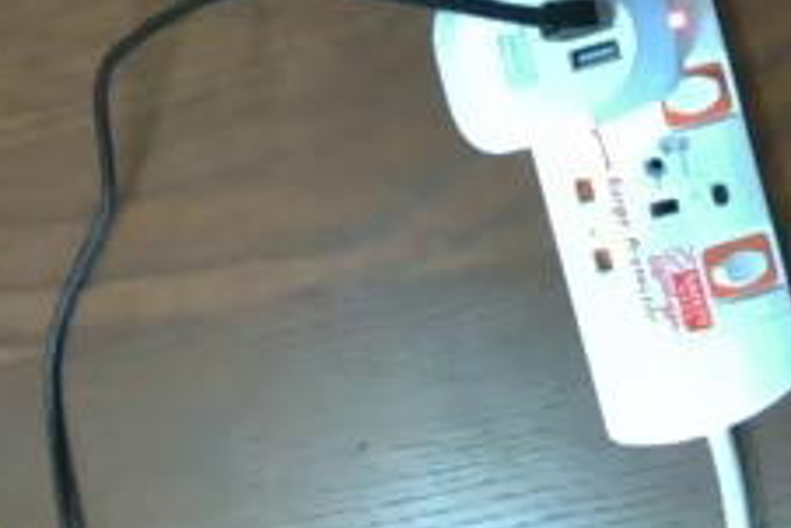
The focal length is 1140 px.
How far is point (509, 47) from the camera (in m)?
0.32
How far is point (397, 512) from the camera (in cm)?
39.6
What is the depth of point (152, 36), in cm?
40.8
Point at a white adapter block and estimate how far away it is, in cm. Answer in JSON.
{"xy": [610, 99], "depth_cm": 31.8}
